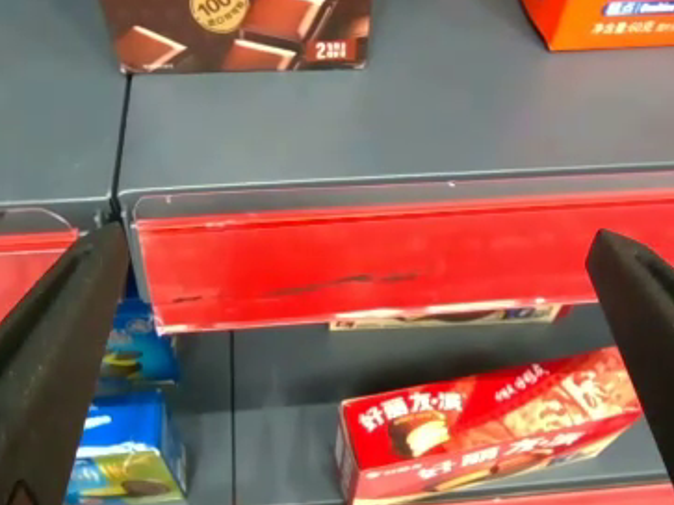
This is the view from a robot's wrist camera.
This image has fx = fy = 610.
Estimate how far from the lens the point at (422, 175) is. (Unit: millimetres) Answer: Approximately 195 millimetres
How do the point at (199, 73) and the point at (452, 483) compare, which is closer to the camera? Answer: The point at (199, 73)
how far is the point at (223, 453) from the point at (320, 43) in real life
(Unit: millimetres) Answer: Approximately 422 millimetres
